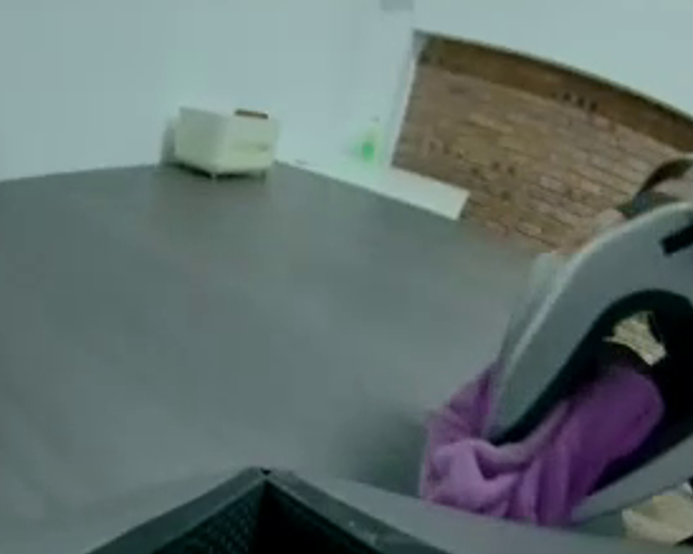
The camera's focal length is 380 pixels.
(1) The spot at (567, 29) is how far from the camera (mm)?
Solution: 1435
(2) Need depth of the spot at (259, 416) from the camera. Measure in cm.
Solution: 20.7
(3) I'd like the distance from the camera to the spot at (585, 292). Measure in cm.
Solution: 12.4
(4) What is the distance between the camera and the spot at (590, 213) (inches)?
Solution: 66.2
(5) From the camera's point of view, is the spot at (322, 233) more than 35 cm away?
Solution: Yes
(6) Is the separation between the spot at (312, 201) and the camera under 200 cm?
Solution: Yes
